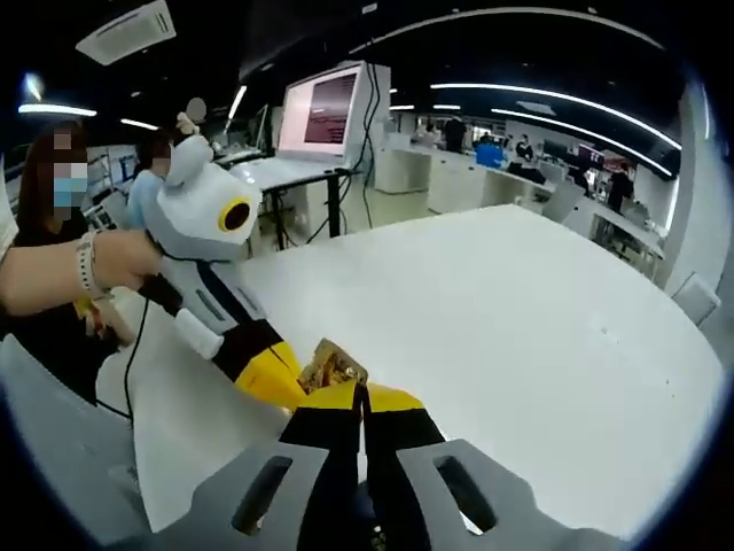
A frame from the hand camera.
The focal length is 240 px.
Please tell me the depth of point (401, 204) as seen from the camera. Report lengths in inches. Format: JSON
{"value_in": 120}
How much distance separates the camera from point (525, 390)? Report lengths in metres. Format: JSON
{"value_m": 0.19}
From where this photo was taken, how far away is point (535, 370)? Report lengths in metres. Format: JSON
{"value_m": 0.21}
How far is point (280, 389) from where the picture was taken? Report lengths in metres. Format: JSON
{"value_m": 0.13}
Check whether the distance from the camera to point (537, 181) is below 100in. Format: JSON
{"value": true}
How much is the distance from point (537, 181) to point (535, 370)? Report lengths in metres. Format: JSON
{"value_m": 2.26}
